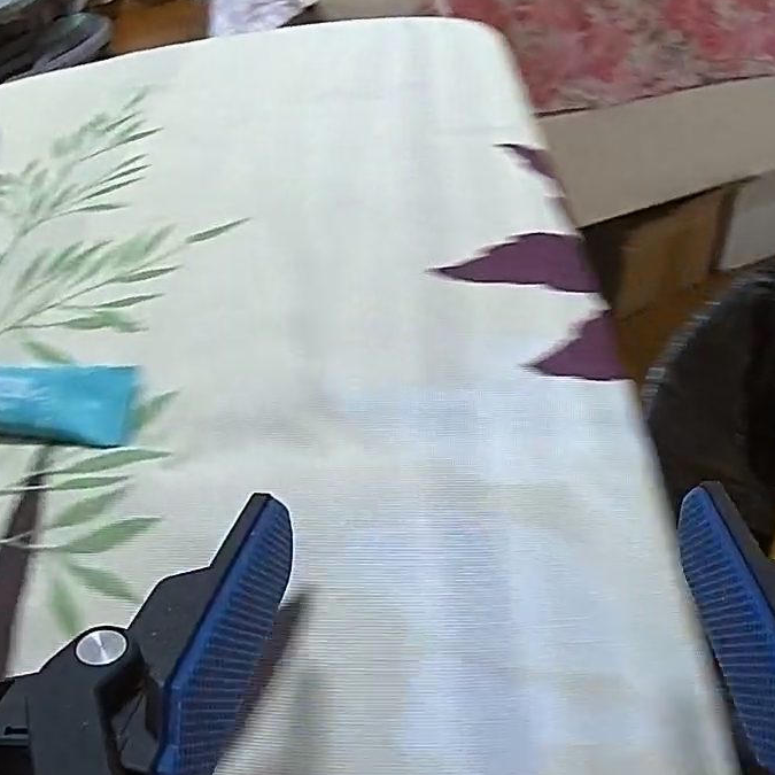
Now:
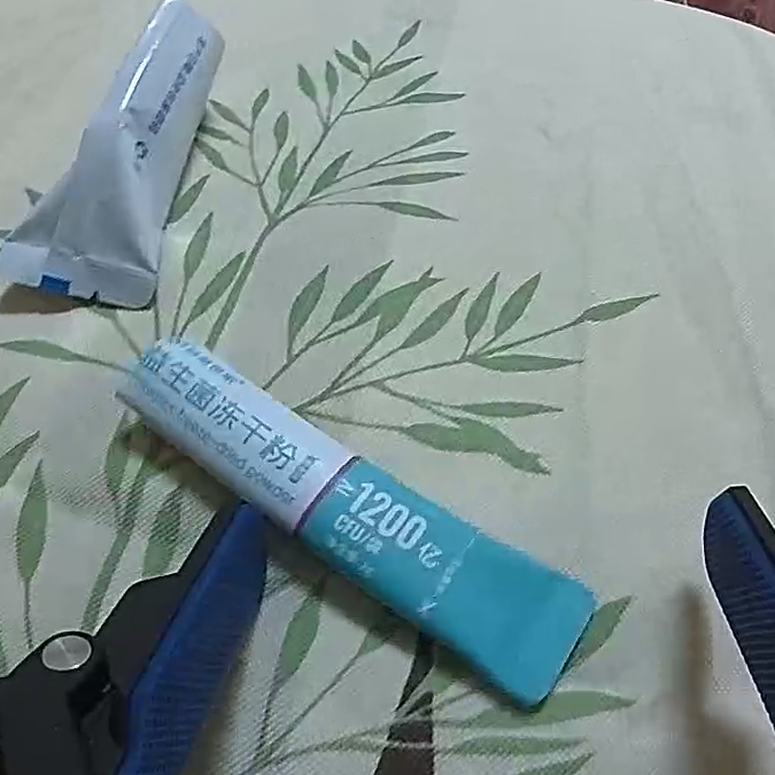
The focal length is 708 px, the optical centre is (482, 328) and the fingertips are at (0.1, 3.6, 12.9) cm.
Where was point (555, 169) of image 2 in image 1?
[208, 158]
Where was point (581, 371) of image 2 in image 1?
[182, 271]
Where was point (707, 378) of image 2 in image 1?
[274, 259]
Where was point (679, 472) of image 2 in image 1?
[234, 317]
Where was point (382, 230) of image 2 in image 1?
[82, 223]
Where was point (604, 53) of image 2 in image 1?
[278, 73]
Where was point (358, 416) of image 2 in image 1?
[43, 322]
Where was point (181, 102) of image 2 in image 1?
out of view
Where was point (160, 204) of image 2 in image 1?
out of view
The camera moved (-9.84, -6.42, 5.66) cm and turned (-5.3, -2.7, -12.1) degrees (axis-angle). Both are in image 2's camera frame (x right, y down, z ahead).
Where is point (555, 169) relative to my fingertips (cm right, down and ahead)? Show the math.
Same point in image 1: (208, 158)
Lens distortion: too large to triangulate
Estimated depth ~ 19.6 cm
Right of the camera = (x - centre x) * depth / focal length = (555 - 482) * 19.6 / 708 = 2.0 cm
Down from the camera = (y - centre y) * depth / focal length = (169 - 328) * 19.6 / 708 = -4.4 cm
Offset = (right, down, depth) - fingertips = (2.0, -4.4, 19.6) - (0.1, 3.6, 12.9) = (1.9, -8.0, 6.7) cm
Between the fingers? no
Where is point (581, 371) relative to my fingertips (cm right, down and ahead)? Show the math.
Same point in image 1: (182, 271)
Lens distortion: too large to triangulate
Estimated depth ~ 15.1 cm
Right of the camera = (x - centre x) * depth / focal length = (581 - 482) * 15.1 / 708 = 2.1 cm
Down from the camera = (y - centre y) * depth / focal length = (371 - 328) * 15.1 / 708 = 0.9 cm
Offset = (right, down, depth) - fingertips = (2.1, 0.9, 15.1) - (0.1, 3.6, 12.9) = (2.0, -2.7, 2.2) cm
Between the fingers? no
